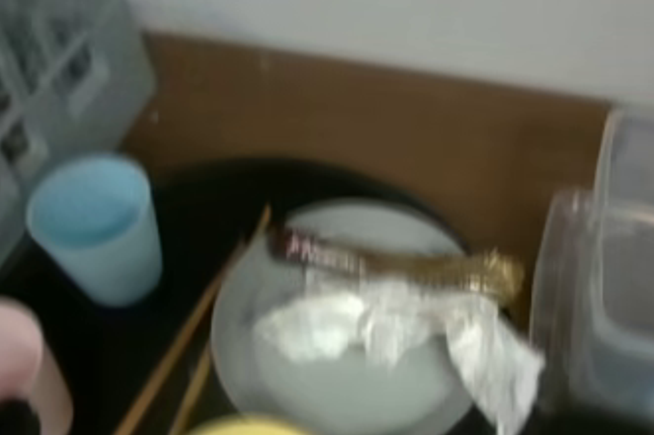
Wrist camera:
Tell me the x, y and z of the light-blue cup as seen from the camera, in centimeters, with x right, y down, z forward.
(-17.3, 1.0, 44.2)
